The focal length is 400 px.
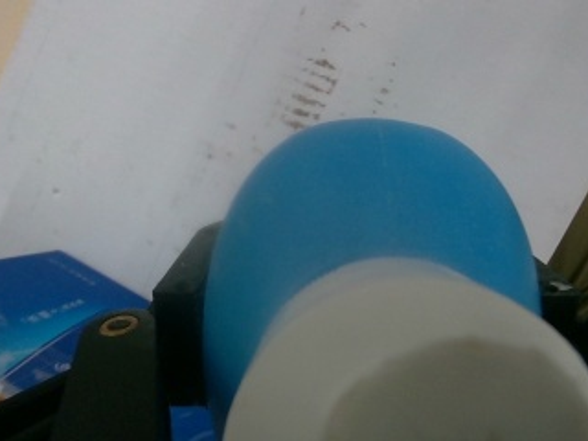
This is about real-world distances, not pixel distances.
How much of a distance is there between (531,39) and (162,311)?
0.356 metres

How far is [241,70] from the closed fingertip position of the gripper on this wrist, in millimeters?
274

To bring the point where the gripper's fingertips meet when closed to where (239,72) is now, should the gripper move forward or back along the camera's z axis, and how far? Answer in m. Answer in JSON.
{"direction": "forward", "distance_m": 0.230}

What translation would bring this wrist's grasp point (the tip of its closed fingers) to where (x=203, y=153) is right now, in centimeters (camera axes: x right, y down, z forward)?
(-9.2, -6.6, 23.8)

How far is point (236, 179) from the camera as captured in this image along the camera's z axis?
0.348m

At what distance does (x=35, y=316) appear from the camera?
26.3 centimetres

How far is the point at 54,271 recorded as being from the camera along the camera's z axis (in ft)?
1.085

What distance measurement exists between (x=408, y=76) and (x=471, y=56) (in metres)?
0.052

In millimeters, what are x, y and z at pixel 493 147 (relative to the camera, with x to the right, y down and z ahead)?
(164, -60, 321)

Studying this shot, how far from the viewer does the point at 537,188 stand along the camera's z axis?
0.318 metres

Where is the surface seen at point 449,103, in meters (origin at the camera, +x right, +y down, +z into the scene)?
(0.128, -0.096, 0.323)

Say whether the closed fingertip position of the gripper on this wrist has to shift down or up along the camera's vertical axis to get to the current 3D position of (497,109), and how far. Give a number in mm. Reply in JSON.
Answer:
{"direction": "up", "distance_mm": 98}

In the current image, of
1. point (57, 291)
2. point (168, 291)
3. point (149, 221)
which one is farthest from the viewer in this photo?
point (149, 221)

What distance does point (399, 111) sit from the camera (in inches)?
12.93

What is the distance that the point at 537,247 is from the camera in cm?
32.0

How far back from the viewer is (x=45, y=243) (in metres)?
0.375

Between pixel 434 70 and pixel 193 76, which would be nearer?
pixel 434 70

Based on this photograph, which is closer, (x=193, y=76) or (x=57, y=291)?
(x=57, y=291)

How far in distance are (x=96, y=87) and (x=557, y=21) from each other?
393mm

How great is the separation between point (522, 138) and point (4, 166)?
18.09 inches

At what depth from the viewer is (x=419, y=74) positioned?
32.5 cm

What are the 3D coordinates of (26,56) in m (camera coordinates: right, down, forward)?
(-0.243, -0.150, 0.368)

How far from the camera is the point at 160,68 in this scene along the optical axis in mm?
352

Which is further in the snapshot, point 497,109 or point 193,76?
point 193,76

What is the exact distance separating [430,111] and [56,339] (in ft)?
1.042

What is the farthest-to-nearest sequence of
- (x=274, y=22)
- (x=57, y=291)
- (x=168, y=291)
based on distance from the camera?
(x=274, y=22)
(x=57, y=291)
(x=168, y=291)

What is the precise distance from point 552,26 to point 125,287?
42.3 centimetres
